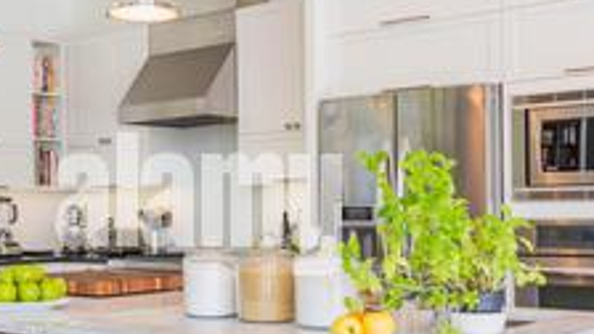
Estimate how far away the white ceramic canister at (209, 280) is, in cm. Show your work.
Edges: (209, 249), (209, 318)
True span ≈ 19.4 cm
Span in pixels = 318 - 249 = 69 px
Focal length ≈ 980 px
Depth = focal length · true span / span in pixels = 980 · 19.4 / 69 = 275.5 cm
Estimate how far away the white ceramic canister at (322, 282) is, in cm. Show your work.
Edges: (322, 236), (325, 329)
True span ≈ 23.5 cm
Span in pixels = √((325 - 322)² + (329 - 236)²) = 93 px
Depth = focal length · true span / span in pixels = 980 · 23.5 / 93 = 247.6 cm
